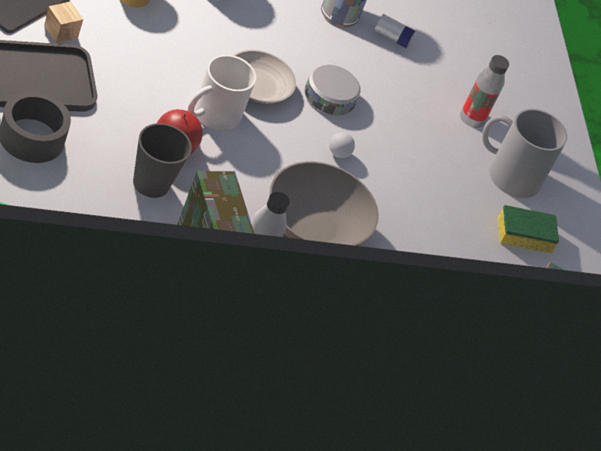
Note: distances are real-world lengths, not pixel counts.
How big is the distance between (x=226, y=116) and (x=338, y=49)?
306 mm

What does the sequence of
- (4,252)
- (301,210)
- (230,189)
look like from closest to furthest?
(4,252), (230,189), (301,210)

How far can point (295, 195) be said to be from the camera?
301.6 centimetres

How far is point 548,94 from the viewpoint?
3.353 meters

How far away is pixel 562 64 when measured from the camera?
3.415 m

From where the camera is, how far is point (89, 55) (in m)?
3.082

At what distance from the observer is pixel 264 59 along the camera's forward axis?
3186mm

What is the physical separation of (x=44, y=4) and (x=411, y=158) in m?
0.620

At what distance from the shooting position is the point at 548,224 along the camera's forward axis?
310.3 centimetres

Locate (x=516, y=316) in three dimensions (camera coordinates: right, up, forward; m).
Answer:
(0.258, -0.109, 2.409)

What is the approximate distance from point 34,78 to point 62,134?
161 millimetres

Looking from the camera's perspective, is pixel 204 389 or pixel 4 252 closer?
pixel 4 252

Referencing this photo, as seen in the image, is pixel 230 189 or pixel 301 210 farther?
pixel 301 210

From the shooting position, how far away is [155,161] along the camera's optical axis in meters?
2.874

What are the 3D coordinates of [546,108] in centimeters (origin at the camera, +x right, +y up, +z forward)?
(40.7, 19.3, 332.8)

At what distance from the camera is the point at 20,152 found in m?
2.909

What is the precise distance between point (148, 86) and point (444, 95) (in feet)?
1.649

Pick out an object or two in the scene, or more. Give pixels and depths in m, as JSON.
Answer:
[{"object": "battery", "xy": [394, 31], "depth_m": 3.304}]
